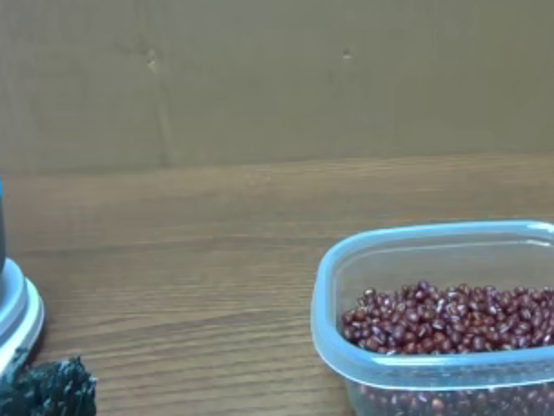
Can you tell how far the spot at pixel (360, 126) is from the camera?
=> Maybe 24.0 in.
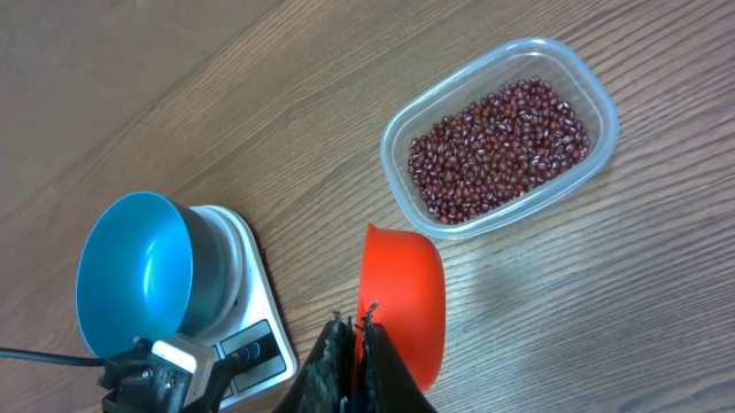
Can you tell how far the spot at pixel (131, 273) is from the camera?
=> Maybe 16.6 in.
